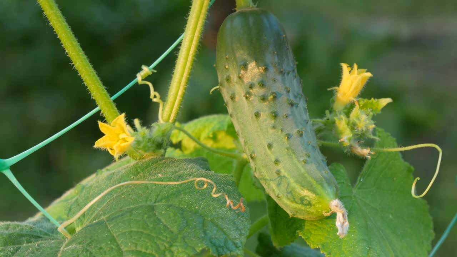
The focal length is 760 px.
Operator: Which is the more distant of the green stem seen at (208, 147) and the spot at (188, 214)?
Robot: green stem seen at (208, 147)
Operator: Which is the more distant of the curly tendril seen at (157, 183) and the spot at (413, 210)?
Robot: spot at (413, 210)
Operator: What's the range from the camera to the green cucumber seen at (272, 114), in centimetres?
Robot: 33.1
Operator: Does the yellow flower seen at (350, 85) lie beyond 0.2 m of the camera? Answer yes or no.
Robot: yes
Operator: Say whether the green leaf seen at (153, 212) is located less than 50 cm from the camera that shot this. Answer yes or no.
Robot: yes
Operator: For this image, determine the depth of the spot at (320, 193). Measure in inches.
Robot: 12.4
